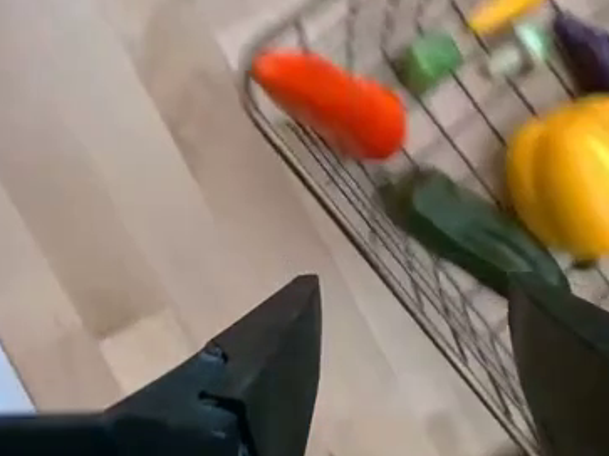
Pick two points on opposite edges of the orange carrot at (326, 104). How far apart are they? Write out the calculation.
Real size ≈ 2.8 cm
Edges: (315, 131), (343, 69)
Size in pixels = √((343 - 315)² + (131 - 69)²) = 68 px
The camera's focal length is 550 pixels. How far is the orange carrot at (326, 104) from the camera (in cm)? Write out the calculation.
Distance from the camera = focal length × real size / size in pixels = 550 × 2.8 / 68 = 22.6 cm
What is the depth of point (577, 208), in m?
0.267
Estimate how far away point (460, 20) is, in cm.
32.4
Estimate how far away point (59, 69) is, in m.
0.297
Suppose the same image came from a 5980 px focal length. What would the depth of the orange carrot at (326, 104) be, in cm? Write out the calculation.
Distance from the camera = focal length × real size / size in pixels = 5980 × 2.8 / 68 = 246.2 cm
